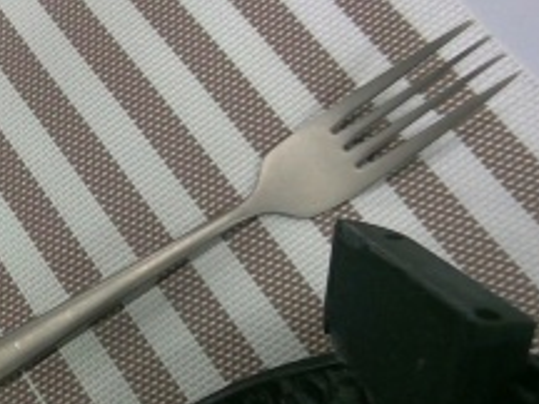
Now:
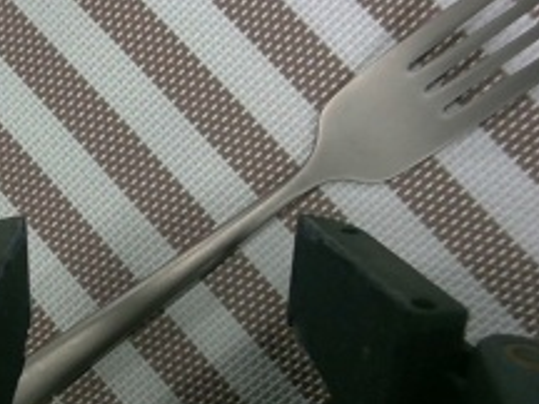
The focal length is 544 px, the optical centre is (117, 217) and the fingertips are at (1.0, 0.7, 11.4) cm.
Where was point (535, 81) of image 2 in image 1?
[424, 145]
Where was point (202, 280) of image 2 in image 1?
[156, 285]
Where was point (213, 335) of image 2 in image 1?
[162, 332]
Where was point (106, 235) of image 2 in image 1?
[83, 241]
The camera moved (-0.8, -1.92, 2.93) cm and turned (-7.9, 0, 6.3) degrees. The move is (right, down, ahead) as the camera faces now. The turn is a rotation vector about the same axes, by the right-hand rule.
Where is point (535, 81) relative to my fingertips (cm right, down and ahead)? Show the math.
In image 1: (424, 145)
Lens distortion: small
Without the rotation = (424, 145) rotated by (7.9, 0, -6.3) degrees = (420, 32)
Shift in x = 420 - 535 = -115 px
Pixels from centre = 420 - 117 = 303 px
Depth = (focal length * move right - pixels from centre * move ahead) / shift = (544 * (-0.8) - 303 * 2.93) / (-115) = (-435.2 - 887.79) / (-115) = -1322.99 / (-115) = 11.5 cm
Right of the camera = (x - centre x) * depth / focal length = (535 - 117) * 11.5 / 544 = 8.8 cm
Down from the camera = (y - centre y) * depth / focal length = (81 - 217) * 11.5 / 544 = -2.9 cm
Offset = (right, down, depth) - fingertips = (8.8, -2.9, 11.5) - (1.0, 0.7, 11.4) = (7.8, -3.6, 0.1) cm
Between the fingers? no
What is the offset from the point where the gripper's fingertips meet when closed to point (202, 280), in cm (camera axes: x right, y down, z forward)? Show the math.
In image 1: (156, 285)
Lens distortion: small
Without the rotation = (156, 285) rotated by (7.9, 0, -6.3) degrees = (159, 205)
Shift in y = 205 - 280 = -75 px
Pixels from centre = 205 - 217 = -12 px
Depth = (focal length * move down - pixels from centre * move ahead) / shift = (544 * (-1.92) - (-12) * 2.93) / (-75) = (-1044.48 - (-35.16)) / (-75) = -1009.32 / (-75) = 13.5 cm
Right of the camera = (x - centre x) * depth / focal length = (202 - 117) * 13.5 / 544 = 2.1 cm
Down from the camera = (y - centre y) * depth / focal length = (280 - 217) * 13.5 / 544 = 1.6 cm
Offset = (right, down, depth) - fingertips = (2.1, 1.6, 13.5) - (1.0, 0.7, 11.4) = (1.1, 0.9, 2.1) cm
Between the fingers? no
